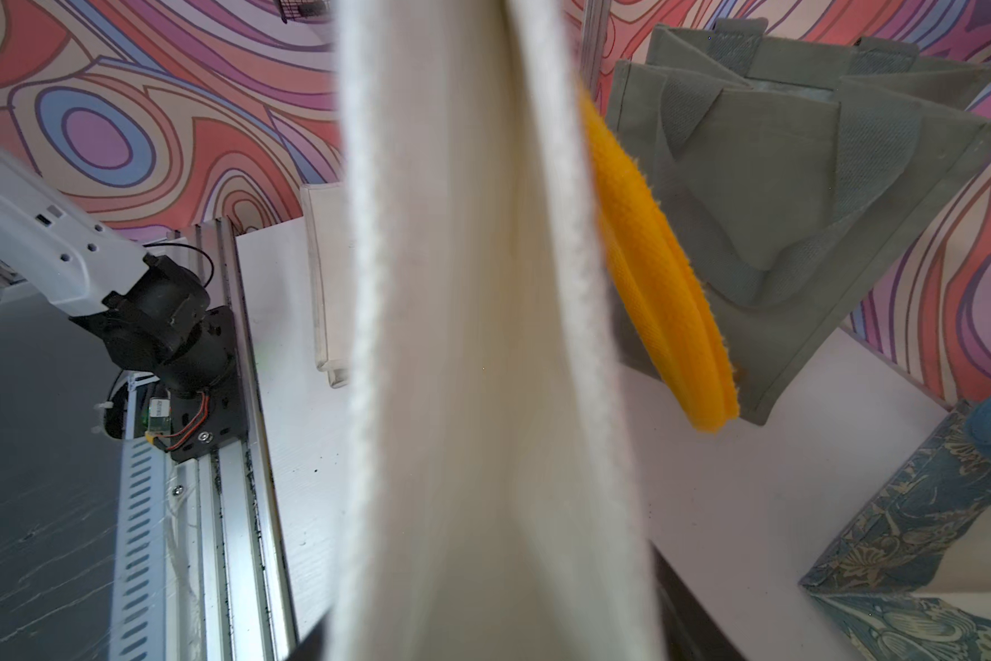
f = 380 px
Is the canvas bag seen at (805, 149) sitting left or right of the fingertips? right
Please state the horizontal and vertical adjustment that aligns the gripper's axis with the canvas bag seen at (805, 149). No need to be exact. right 21 centimeters, up 8 centimeters
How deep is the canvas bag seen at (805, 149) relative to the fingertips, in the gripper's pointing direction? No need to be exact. 24 centimeters
